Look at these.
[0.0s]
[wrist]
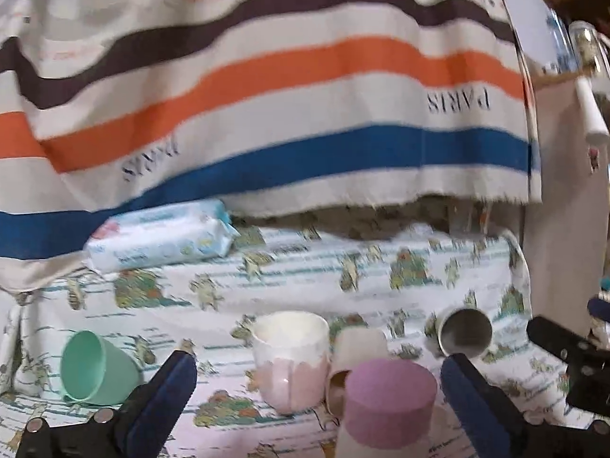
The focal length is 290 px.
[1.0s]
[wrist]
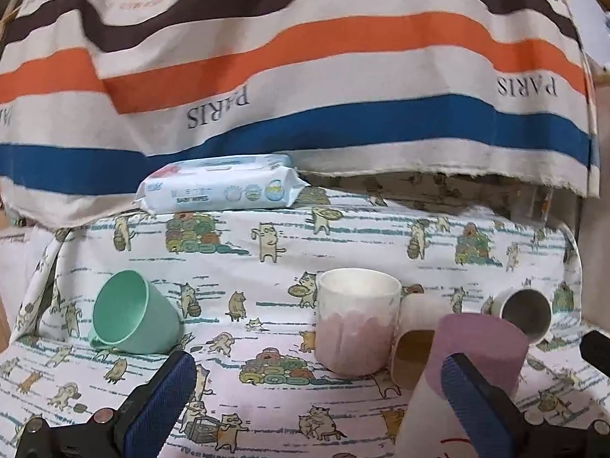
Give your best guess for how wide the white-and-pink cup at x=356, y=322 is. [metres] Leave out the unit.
0.077
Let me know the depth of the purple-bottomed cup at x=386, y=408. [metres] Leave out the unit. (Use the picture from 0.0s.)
0.158
